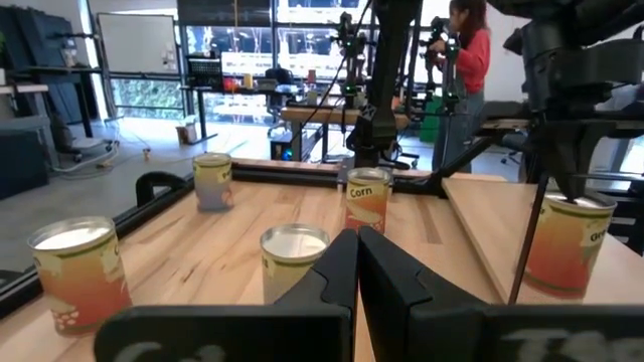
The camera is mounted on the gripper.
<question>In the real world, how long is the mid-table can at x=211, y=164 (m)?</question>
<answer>The object referred to as the mid-table can at x=211, y=164 is roughly 0.103 m long.</answer>
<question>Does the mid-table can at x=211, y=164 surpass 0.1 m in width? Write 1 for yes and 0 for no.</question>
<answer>0</answer>
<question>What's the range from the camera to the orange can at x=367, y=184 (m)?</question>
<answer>The distance from the camera to the orange can at x=367, y=184 is 0.487 m.</answer>
